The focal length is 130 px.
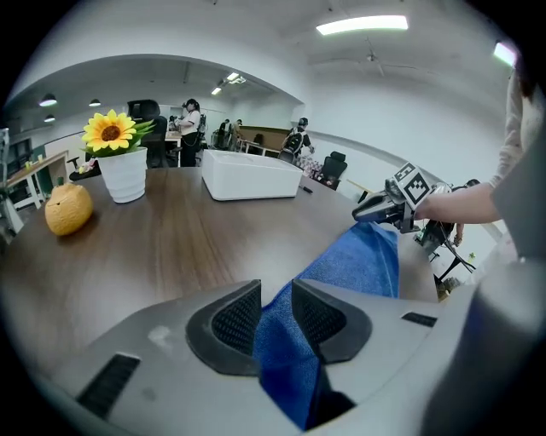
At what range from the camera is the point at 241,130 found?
4.68 metres

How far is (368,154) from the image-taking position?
202.6 centimetres

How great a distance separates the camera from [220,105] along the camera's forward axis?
4.03 m

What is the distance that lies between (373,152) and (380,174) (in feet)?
1.52

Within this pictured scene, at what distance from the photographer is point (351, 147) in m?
2.23

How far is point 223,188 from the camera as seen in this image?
259 mm

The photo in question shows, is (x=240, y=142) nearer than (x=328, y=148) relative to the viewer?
No

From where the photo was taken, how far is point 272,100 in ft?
10.59

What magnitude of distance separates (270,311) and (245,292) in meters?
0.05

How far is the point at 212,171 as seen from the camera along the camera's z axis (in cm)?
25.1

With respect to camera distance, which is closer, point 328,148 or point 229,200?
point 229,200

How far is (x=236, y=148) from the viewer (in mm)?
4574

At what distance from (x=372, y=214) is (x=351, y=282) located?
19.0 centimetres

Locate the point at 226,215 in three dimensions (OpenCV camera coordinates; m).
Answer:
(-0.093, -0.004, 0.234)

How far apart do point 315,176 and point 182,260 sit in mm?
2866

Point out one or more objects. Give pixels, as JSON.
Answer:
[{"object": "sunflower", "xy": [119, 157]}]

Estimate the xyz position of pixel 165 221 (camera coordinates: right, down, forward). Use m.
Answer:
(-0.181, 0.006, 0.173)

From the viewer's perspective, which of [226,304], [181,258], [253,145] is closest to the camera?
[226,304]
